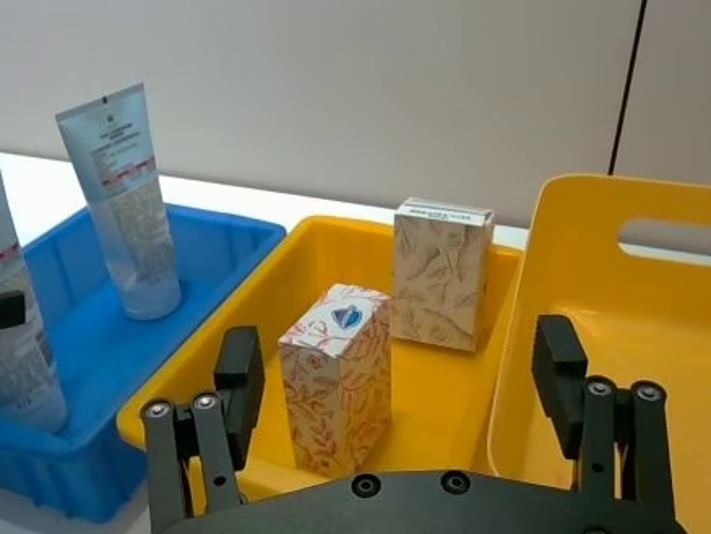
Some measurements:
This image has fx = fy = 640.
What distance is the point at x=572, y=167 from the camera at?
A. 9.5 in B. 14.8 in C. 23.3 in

C.

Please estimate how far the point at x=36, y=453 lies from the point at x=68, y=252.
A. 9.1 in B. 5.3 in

A.

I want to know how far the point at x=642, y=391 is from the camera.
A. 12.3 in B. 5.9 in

B.

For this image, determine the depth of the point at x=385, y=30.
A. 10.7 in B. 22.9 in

B.

